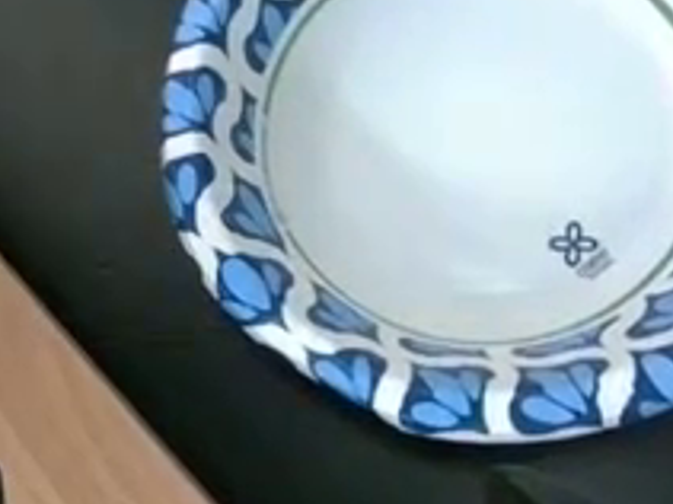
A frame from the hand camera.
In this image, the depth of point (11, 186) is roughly 33.7 centimetres.
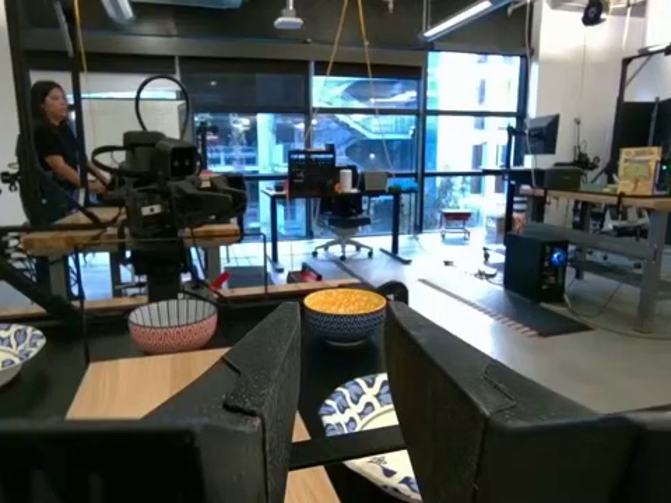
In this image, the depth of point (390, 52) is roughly 465.6 centimetres.
